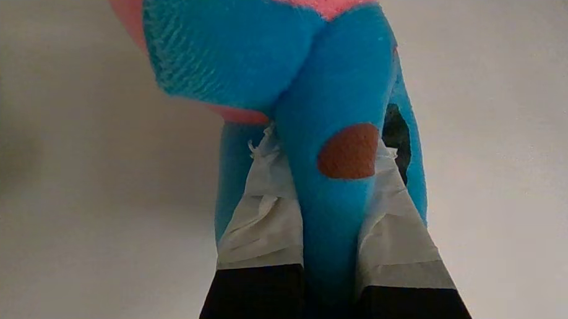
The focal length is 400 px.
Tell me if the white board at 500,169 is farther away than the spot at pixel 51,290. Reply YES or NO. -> YES.
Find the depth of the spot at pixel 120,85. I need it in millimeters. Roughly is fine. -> Close to 246 mm.
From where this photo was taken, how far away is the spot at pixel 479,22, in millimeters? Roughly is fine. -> 412 mm or so.
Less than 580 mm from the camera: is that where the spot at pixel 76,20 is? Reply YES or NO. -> YES.
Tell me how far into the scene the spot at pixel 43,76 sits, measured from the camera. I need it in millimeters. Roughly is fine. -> Looks like 231 mm.
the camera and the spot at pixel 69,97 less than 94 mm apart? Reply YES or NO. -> NO.
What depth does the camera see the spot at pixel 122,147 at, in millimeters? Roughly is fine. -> It's 234 mm away.
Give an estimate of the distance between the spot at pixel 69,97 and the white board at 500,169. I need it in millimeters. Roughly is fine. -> Straight line: 333 mm.
